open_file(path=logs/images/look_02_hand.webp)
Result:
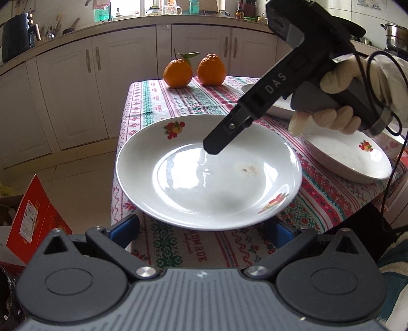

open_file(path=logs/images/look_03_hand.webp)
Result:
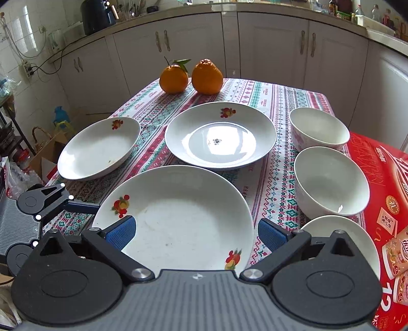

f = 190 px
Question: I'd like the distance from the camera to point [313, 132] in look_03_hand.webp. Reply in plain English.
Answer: The camera's distance to point [313, 132] in look_03_hand.webp comes out to 29.1cm.

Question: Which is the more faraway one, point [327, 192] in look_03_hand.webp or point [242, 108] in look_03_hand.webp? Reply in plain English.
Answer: Between point [327, 192] in look_03_hand.webp and point [242, 108] in look_03_hand.webp, the one lying at greater depth is point [242, 108] in look_03_hand.webp.

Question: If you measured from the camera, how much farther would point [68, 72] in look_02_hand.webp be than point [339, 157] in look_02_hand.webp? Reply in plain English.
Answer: Relative to point [339, 157] in look_02_hand.webp, point [68, 72] in look_02_hand.webp is further back by 53.5cm.

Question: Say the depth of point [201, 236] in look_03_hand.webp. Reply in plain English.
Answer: The range from the camera to point [201, 236] in look_03_hand.webp is 20.4cm.

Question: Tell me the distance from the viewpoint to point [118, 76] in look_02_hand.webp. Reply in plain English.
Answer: Point [118, 76] in look_02_hand.webp is at a depth of 91.6cm.

